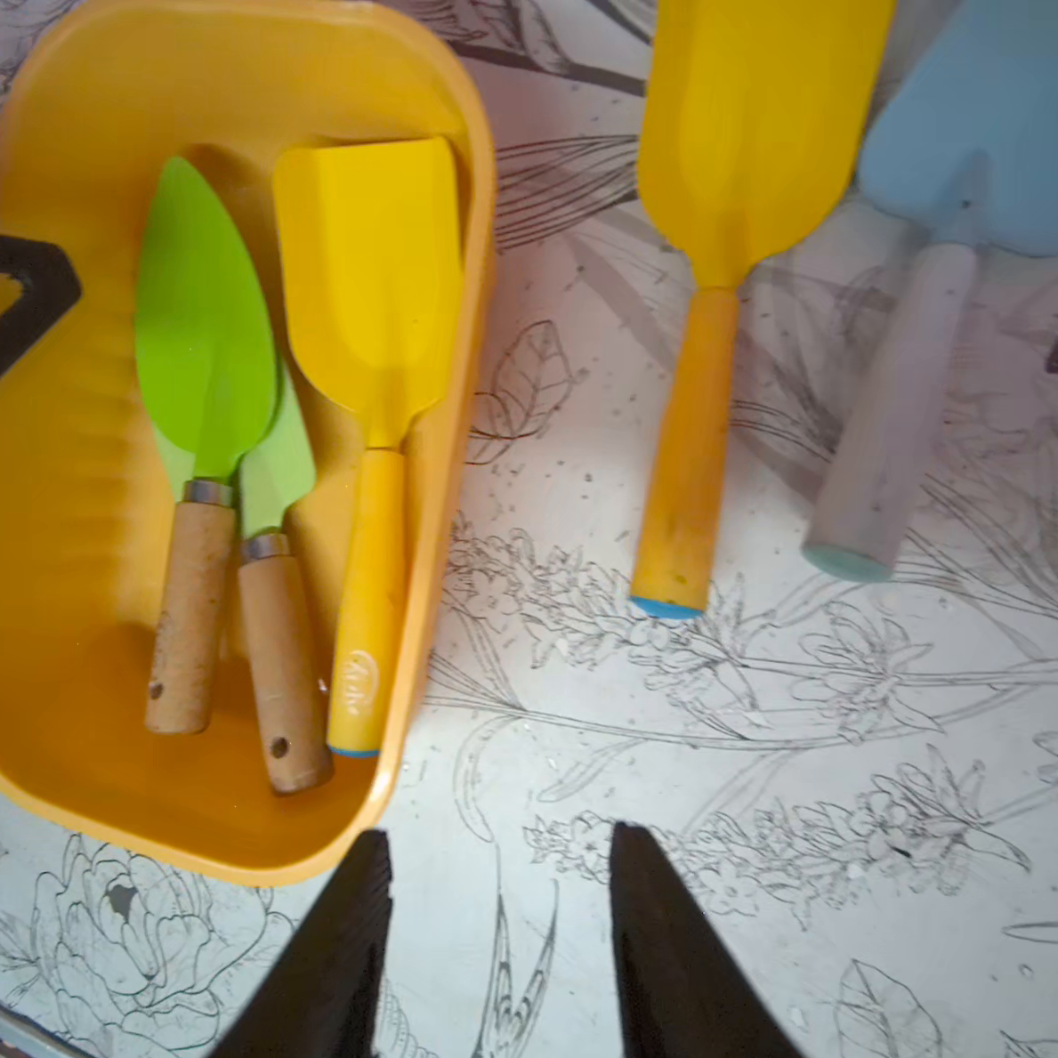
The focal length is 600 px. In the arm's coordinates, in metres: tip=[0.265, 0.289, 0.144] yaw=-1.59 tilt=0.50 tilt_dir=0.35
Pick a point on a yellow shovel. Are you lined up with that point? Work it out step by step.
Yellow shovel: at (762, 68)
Spot straight below the gripper: (573, 666)
Error right in the image ≈ 0.062 m
Error up in the image ≈ 0.192 m
Image right, in the arm's axes = (cos(yaw), sin(yaw)) = (cos(-1.59), sin(-1.59)) = (-0.019, -1.000)
Image up, in the arm's axes = (-sin(yaw), cos(yaw)) = (1.000, -0.019)
Move = error right * image right + error up * image up = 0.062 * (-0.019, -1.000) + 0.192 * (1.000, -0.019) = (0.191, -0.066) m
New position = tip + move = (0.265, 0.289) + (0.191, -0.066) = (0.456, 0.223) m
Length of the move = sqrt(0.191^2 + (-0.066)^2) = 0.202 m
Lined up (within 0.02 m)? 0.202 >= 0.02, so no
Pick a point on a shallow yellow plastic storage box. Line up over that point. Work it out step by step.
Shallow yellow plastic storage box: at (222, 83)
Spot straight below the gripper: (573, 666)
Error right in the image ≈ -0.116 m
Error up in the image ≈ 0.189 m
Image right, in the arm's axes = (cos(yaw), sin(yaw)) = (cos(-1.59), sin(-1.59)) = (-0.019, -1.000)
Image up, in the arm's axes = (-sin(yaw), cos(yaw)) = (1.000, -0.019)
Move = error right * image right + error up * image up = -0.116 * (-0.019, -1.000) + 0.189 * (1.000, -0.019) = (0.191, 0.112) m
New position = tip + move = (0.265, 0.289) + (0.191, 0.112) = (0.456, 0.401) m
Length of the move = sqrt(0.191^2 + 0.112^2) = 0.221 m
Lined up before moving (within 0.02 m)? 0.221 >= 0.02, so no
